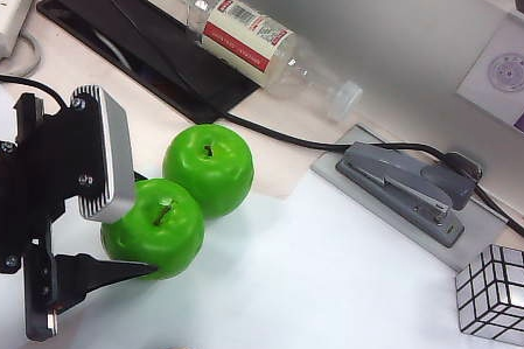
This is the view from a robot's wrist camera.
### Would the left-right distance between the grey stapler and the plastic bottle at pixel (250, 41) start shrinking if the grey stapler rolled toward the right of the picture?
No.

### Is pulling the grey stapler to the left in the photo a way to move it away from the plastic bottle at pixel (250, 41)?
No.

